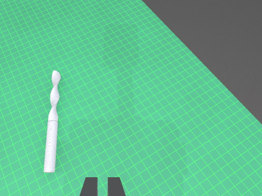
range to the drill bit from gripper tips: 8.9 centimetres
